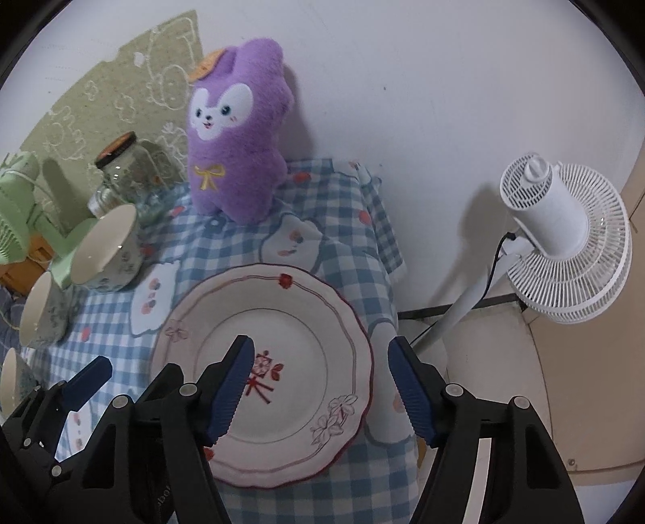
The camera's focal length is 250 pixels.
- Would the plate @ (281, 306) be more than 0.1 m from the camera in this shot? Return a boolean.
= True
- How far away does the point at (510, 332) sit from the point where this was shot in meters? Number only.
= 0.857
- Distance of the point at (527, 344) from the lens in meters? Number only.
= 0.811
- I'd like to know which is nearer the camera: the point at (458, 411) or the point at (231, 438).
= point at (458, 411)
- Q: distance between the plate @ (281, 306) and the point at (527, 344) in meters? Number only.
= 1.188
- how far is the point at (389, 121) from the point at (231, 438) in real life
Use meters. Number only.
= 0.418
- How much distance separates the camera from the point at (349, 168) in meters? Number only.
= 0.329
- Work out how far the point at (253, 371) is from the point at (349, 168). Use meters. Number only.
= 0.288
